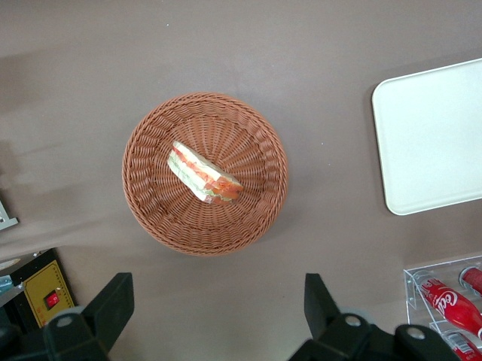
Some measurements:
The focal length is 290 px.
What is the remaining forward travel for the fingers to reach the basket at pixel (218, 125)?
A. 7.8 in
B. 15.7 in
B. 15.7 in
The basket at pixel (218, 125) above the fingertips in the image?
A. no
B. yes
B. yes
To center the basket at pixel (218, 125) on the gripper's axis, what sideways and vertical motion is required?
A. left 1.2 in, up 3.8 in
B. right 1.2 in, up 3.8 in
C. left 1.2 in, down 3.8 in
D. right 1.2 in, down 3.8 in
A. left 1.2 in, up 3.8 in
